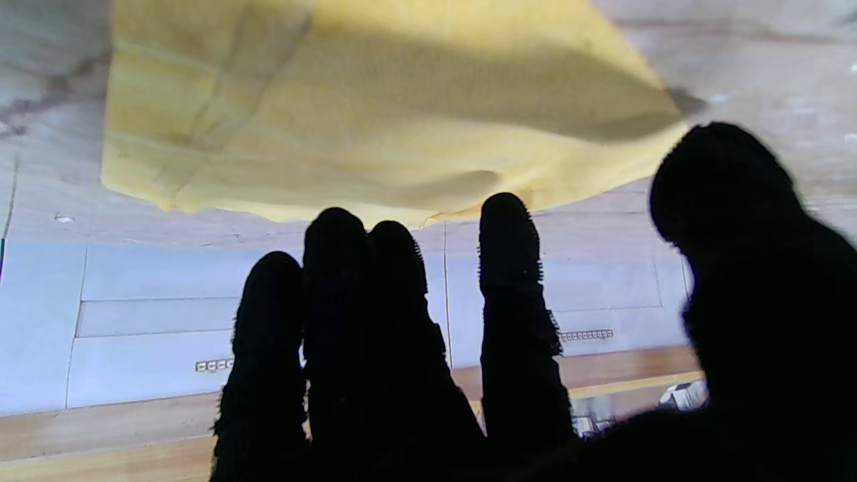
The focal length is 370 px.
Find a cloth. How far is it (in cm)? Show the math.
Position in the image: (375, 108)
Edge pixels: (105, 114), (683, 114)
Size in pixels = 683 - 105 = 578 px
Physical size ~ 14.2 cm
Depth = focal length * physical size / size in pixels = 370 * 14.2 / 578 = 9.1 cm
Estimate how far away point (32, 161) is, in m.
0.116
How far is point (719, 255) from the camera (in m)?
0.060
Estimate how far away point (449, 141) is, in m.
0.106
